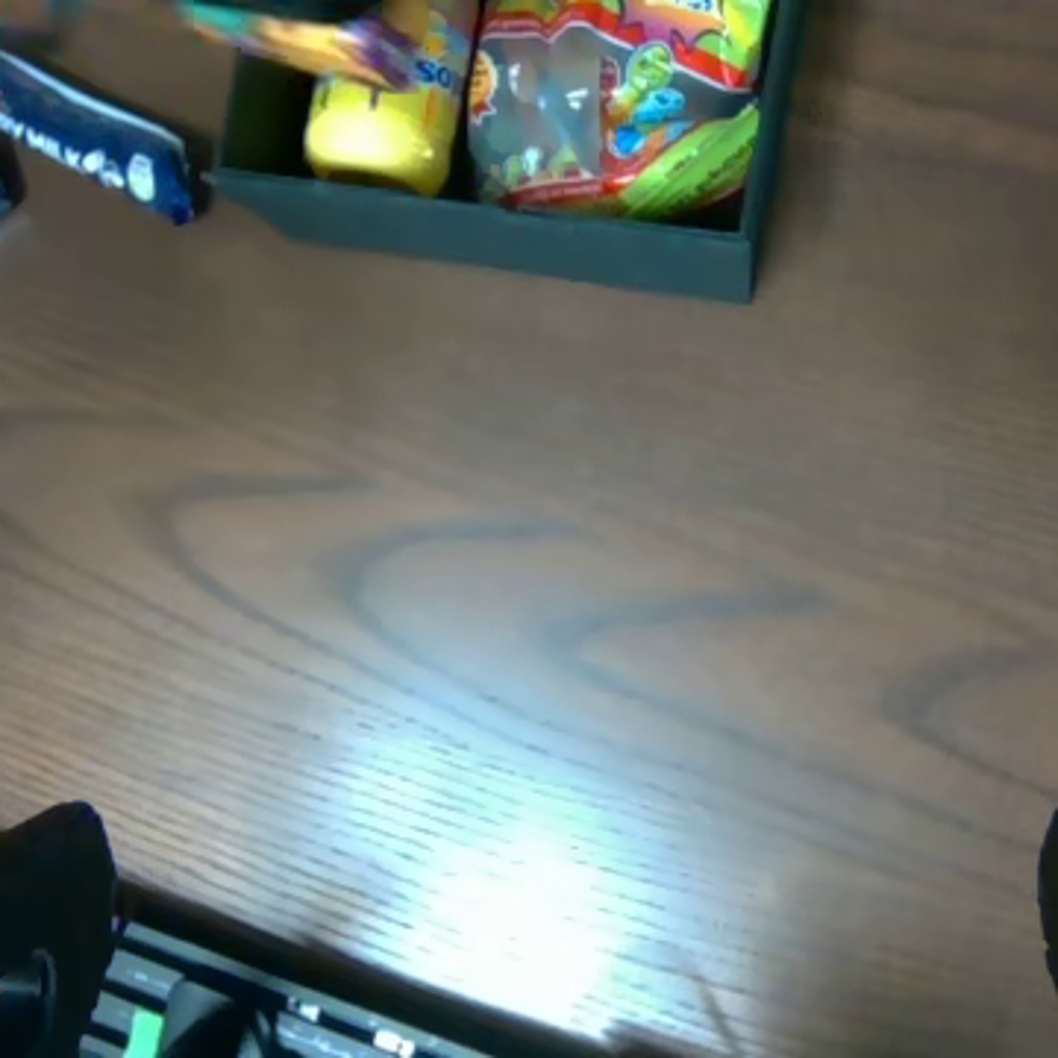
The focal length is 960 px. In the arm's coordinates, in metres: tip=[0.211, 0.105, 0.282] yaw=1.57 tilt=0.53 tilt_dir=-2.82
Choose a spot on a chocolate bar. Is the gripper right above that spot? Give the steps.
Chocolate bar: at (72, 133)
Spot straight below the gripper: (697, 661)
Error right in the picture ≈ -0.267 m
Error up in the picture ≈ 0.225 m
Picture right, in the arm's axes = (cos(yaw), sin(yaw)) = (cos(1.57), sin(1.57)) = (0.001, 1.000)
Picture up, in the arm's axes = (-sin(yaw), cos(yaw)) = (-1.000, 0.001)
Move = error right × picture right + error up × picture up = -0.267 × (0.001, 1.000) + 0.225 × (-1.000, 0.001) = (-0.225, -0.267) m
Target = tip + move = (0.211, 0.105) + (-0.225, -0.267) = (-0.014, -0.162) m
Length of the move = √((-0.225)² + (-0.267)²) = 0.349 m
Lined up (within 0.02 m)? 0.349 ≥ 0.02, so no
